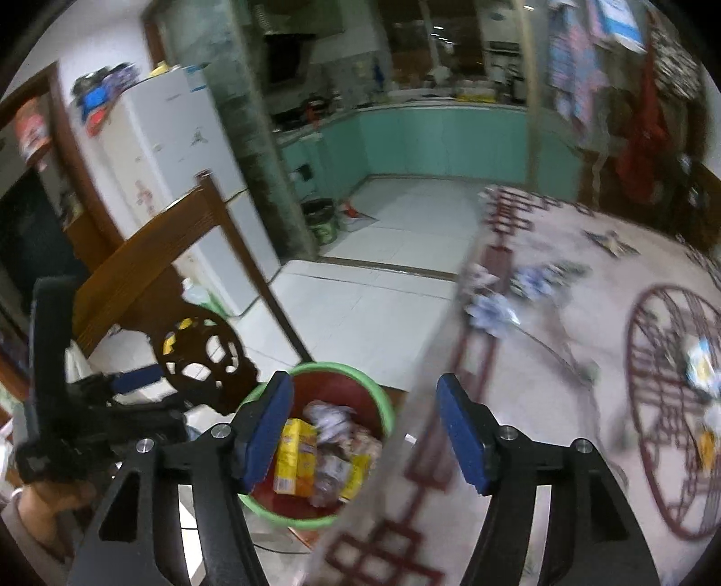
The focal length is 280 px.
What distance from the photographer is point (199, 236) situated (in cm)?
39.7

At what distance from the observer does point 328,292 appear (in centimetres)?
153.2

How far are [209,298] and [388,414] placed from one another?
1.48 m

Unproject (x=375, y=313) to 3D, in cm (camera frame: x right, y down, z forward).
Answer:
(6.8, 4.6, 135.4)

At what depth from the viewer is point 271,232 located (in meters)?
1.78

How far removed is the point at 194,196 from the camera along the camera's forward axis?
37.1 centimetres

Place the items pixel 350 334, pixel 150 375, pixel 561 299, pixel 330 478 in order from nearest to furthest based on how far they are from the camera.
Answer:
pixel 150 375 < pixel 561 299 < pixel 330 478 < pixel 350 334

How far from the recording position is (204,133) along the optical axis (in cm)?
103.7

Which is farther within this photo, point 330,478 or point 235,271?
point 235,271

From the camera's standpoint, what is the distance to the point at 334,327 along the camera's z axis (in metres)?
1.35

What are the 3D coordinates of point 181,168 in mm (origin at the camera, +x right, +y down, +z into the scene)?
(-846, -639, 994)

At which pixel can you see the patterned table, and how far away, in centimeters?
(554, 343), 26.1 centimeters

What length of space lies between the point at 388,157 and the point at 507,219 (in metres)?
2.34

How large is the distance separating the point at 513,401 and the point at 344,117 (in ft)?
8.23

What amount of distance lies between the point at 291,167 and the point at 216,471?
1.96m

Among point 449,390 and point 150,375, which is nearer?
point 449,390

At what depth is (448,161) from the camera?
219.0cm

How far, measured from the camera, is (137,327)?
33.4cm
